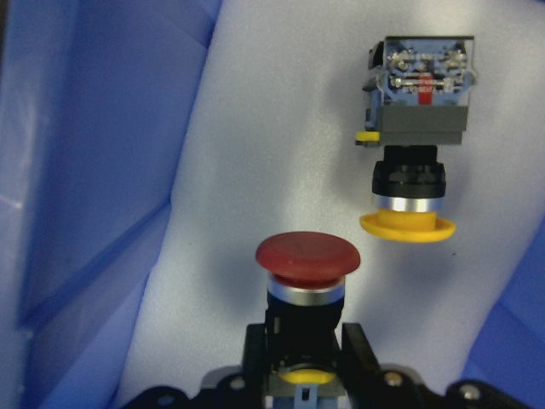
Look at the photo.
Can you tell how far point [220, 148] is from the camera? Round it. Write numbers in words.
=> Eighteen centimetres
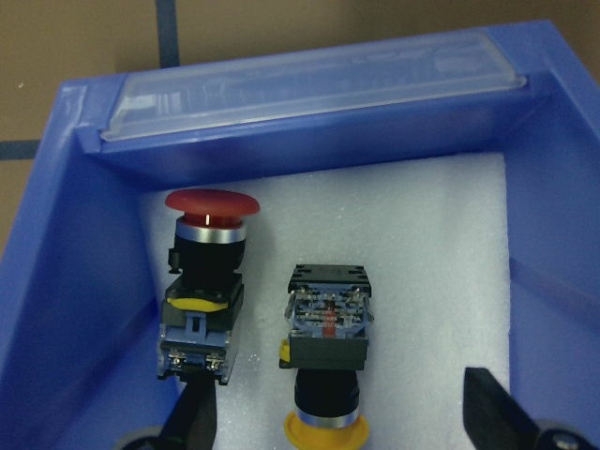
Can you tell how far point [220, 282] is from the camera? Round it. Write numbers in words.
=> Eighteen centimetres
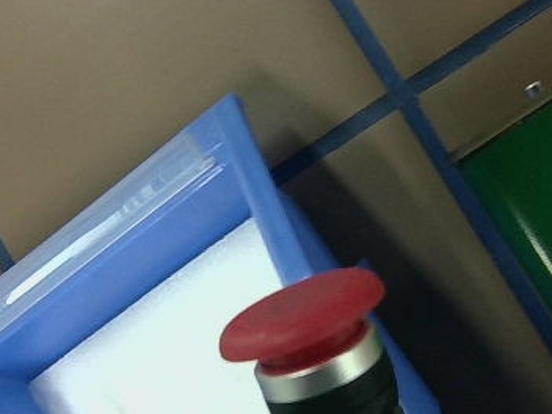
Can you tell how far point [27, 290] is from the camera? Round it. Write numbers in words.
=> Thirty-six centimetres
